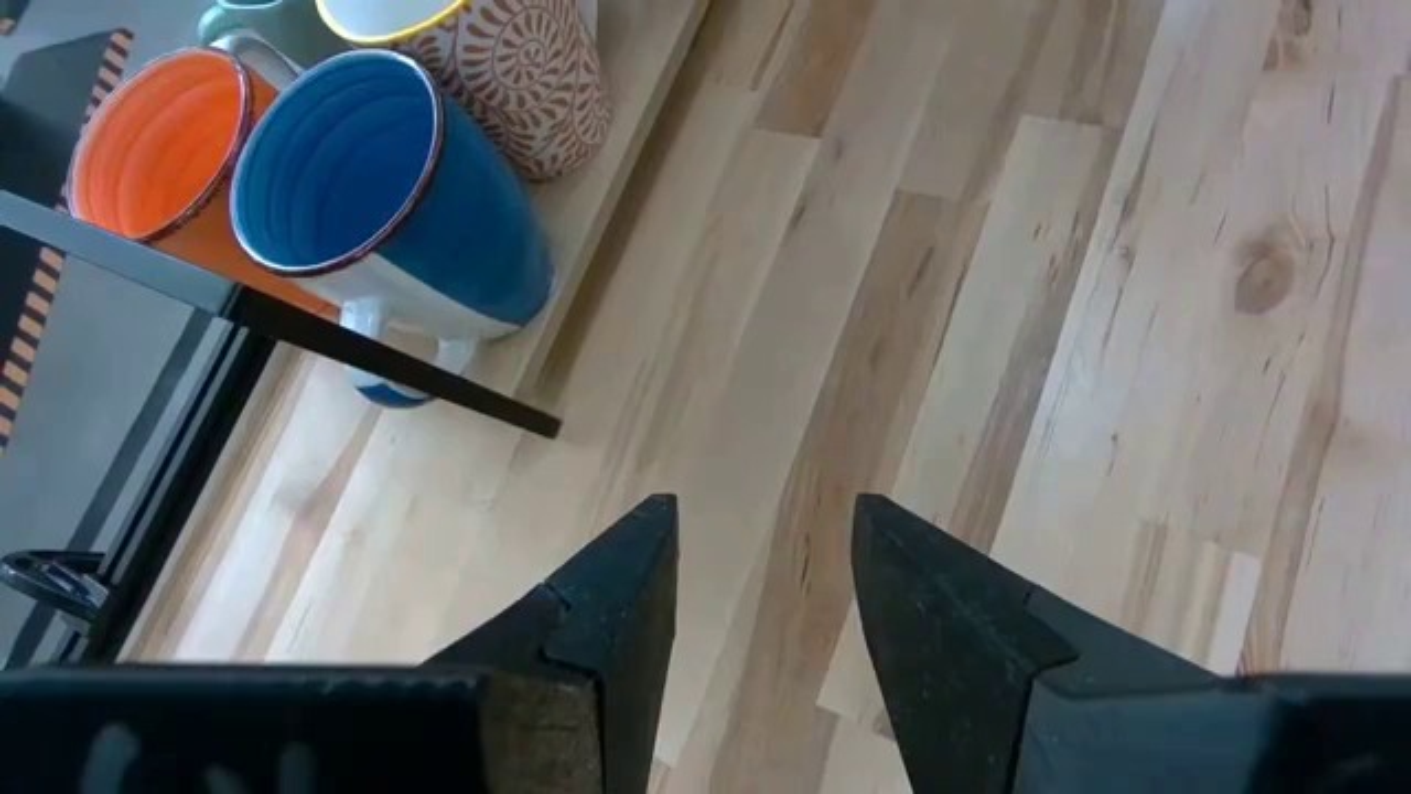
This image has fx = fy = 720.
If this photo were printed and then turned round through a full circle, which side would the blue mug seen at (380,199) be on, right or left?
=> left
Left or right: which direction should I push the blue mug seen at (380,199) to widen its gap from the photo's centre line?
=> left
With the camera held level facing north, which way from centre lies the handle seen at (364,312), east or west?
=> west
